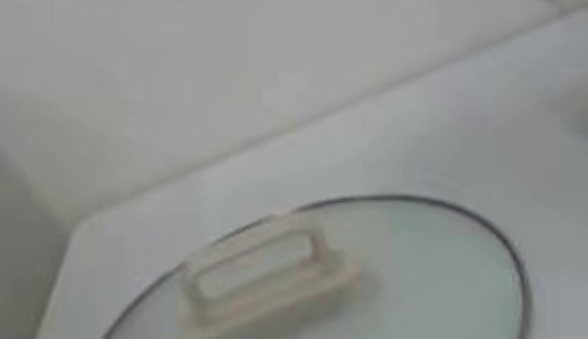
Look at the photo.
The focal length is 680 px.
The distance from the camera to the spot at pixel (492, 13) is 677 millimetres.
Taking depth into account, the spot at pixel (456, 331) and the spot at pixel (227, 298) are 133 millimetres apart.
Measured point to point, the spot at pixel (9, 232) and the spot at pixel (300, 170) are 330 millimetres apart.
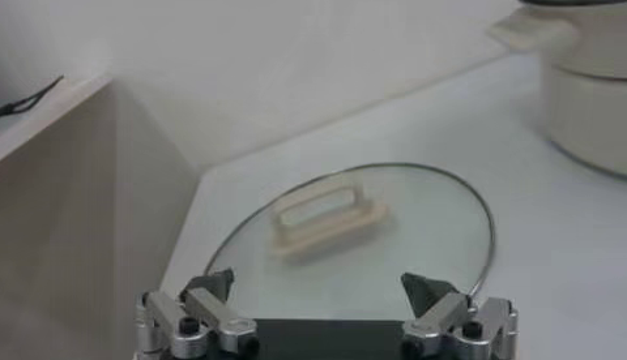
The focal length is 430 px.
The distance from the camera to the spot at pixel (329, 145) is 605 millimetres.
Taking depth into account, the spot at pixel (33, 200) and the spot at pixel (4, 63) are 233 millimetres apart.
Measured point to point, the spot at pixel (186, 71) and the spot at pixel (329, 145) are 243 millimetres apart.
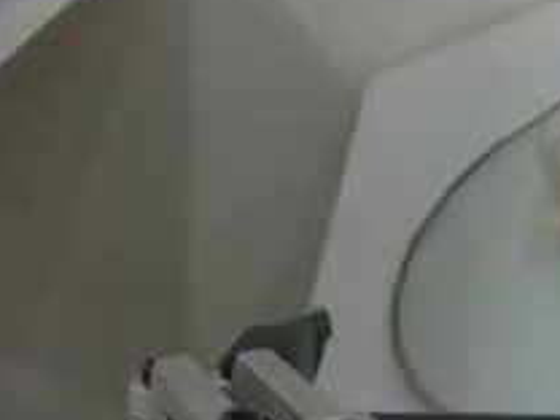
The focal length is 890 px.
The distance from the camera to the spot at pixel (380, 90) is 687 millimetres.
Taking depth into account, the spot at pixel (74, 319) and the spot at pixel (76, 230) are 108 millimetres apart.
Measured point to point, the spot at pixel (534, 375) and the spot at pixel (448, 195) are 162 millimetres apart.
